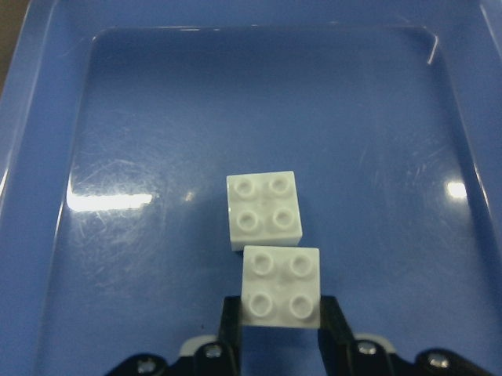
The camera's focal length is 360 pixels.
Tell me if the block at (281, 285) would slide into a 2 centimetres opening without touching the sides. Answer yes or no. No
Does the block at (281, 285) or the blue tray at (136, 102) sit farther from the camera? The blue tray
